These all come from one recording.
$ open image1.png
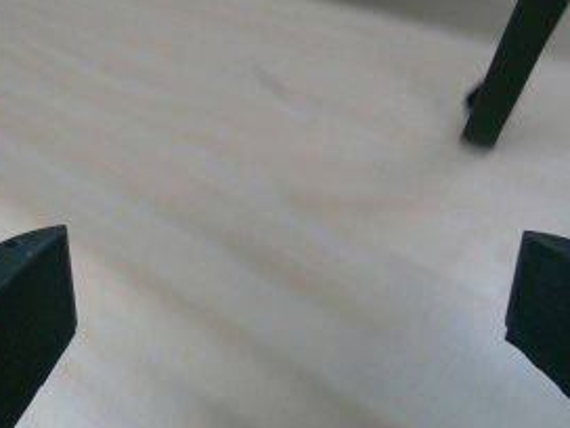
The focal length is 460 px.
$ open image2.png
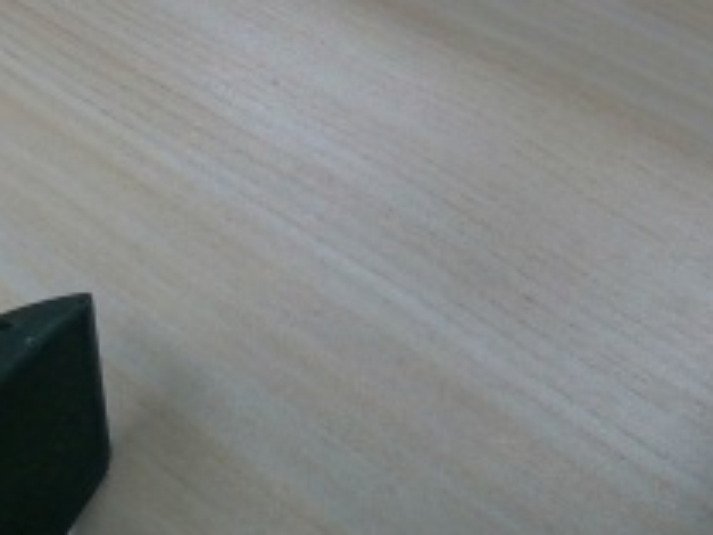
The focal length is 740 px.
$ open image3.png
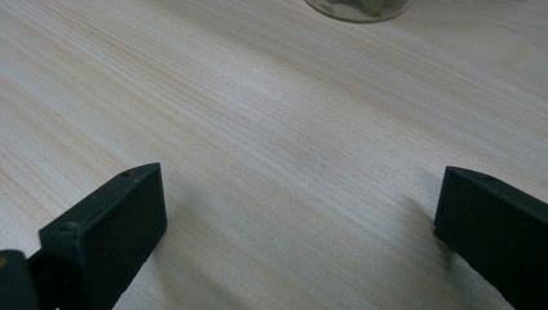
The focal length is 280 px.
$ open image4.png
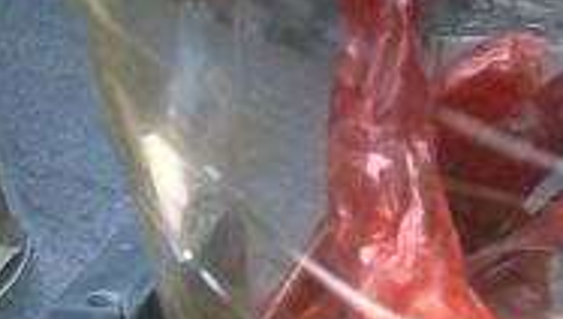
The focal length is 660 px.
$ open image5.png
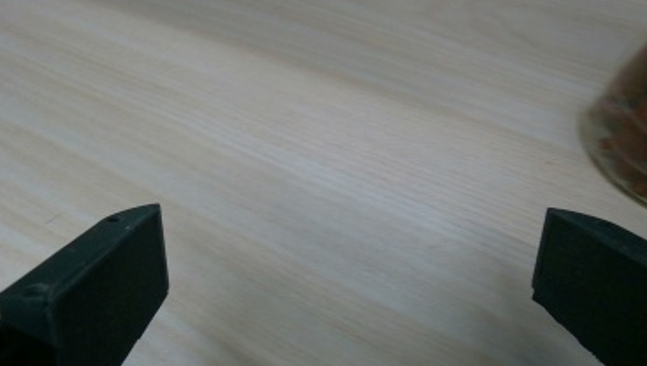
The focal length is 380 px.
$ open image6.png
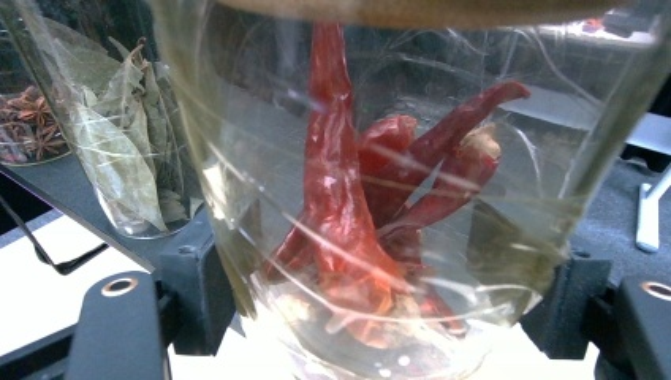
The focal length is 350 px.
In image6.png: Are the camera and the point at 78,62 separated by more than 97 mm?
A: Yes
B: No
A

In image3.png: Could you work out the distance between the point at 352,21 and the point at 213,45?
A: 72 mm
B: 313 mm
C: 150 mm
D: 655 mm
A

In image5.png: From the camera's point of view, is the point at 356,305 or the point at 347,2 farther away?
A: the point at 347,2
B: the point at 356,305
A

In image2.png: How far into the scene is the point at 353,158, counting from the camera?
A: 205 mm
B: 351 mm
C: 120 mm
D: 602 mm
C

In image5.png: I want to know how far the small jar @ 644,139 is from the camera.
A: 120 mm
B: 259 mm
A

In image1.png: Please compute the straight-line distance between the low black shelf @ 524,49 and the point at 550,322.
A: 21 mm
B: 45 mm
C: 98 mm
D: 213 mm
C

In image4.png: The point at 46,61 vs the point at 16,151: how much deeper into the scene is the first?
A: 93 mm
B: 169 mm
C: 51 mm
C

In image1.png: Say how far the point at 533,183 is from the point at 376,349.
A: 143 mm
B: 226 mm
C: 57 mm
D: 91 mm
D

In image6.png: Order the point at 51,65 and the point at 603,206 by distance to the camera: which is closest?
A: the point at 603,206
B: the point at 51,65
B

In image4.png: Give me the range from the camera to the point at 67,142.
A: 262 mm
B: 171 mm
A

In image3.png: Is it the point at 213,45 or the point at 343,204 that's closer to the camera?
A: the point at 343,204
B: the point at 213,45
A

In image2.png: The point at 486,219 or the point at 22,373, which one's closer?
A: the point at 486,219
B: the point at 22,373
B

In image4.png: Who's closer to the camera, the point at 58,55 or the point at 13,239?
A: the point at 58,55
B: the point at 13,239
B

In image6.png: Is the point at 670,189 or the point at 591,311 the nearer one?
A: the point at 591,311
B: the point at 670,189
A

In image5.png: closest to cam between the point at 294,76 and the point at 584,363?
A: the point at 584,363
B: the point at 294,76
A

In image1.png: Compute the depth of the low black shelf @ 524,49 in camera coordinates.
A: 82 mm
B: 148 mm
B

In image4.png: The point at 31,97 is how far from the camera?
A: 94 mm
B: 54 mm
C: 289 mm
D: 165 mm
C

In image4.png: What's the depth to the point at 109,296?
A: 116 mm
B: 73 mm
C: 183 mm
B

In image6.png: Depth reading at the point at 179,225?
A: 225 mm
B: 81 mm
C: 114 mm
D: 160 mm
A

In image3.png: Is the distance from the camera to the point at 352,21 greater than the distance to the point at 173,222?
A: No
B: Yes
B

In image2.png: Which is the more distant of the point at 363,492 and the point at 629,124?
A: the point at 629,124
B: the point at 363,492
A

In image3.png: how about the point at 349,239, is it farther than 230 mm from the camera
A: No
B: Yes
A

